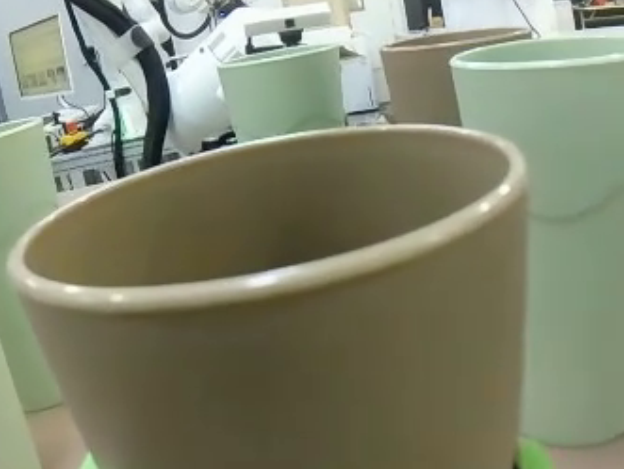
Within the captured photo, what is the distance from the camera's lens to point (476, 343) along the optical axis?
2.86 inches

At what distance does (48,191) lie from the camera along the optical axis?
361mm

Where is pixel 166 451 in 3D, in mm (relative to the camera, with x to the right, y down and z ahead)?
(-16, 24, 71)

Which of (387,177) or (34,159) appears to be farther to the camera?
(34,159)

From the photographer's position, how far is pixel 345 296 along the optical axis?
0.206ft

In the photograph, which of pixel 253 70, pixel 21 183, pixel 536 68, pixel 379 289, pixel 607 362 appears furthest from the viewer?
pixel 253 70

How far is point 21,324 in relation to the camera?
0.349 metres

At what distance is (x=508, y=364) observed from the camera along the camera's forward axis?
0.080 meters

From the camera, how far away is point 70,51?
2.831 m

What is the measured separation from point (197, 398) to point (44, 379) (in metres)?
0.337

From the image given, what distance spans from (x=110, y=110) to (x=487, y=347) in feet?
7.982

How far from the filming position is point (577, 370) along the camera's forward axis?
0.824 feet

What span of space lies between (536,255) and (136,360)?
20.0 centimetres

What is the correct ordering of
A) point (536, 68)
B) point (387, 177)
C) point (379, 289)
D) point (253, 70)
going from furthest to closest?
point (253, 70)
point (536, 68)
point (387, 177)
point (379, 289)

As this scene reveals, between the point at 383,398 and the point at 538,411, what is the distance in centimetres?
22.6

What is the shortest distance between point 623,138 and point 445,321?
178mm

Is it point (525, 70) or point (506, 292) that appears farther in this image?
point (525, 70)

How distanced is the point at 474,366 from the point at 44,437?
0.327 meters

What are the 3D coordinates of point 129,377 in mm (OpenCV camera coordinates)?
(-19, 15, 68)

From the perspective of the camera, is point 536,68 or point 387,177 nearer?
point 387,177

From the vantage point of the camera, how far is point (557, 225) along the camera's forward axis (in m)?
0.231

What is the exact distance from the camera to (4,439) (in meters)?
0.272

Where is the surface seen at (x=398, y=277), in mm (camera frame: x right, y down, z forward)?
(8, 4, 64)
